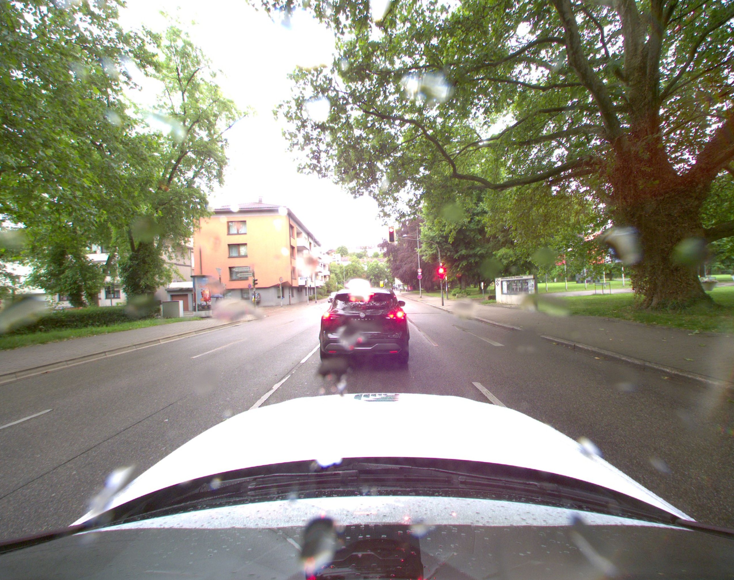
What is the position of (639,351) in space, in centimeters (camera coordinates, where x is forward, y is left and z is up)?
(555, -557, -125)

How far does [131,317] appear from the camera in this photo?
16.9 meters

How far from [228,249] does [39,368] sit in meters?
29.7

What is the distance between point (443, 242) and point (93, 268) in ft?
99.7

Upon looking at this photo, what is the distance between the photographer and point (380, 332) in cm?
527

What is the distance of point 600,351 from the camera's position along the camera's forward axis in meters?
5.98

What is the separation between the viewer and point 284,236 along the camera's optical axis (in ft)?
112

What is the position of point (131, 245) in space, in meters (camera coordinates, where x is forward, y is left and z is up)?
(16.57, 13.81, 2.56)

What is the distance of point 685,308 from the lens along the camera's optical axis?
8.58 metres

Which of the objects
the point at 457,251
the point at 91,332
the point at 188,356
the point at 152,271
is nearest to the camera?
the point at 188,356

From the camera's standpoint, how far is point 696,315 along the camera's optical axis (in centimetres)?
788

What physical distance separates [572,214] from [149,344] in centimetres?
2571

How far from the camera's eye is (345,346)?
512cm

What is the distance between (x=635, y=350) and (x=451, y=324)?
665cm

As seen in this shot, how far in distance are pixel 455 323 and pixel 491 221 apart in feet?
18.3

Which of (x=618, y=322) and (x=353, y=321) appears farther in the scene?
(x=618, y=322)

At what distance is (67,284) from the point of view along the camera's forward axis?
706 inches

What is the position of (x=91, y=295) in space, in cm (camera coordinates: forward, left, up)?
(2014, 1958, -38)

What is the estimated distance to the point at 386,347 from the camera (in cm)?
515

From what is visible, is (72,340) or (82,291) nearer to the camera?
(72,340)

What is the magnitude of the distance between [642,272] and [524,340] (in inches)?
224

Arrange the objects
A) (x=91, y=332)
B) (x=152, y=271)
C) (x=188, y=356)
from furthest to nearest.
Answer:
(x=152, y=271) → (x=91, y=332) → (x=188, y=356)

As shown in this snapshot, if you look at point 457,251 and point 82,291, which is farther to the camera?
point 457,251
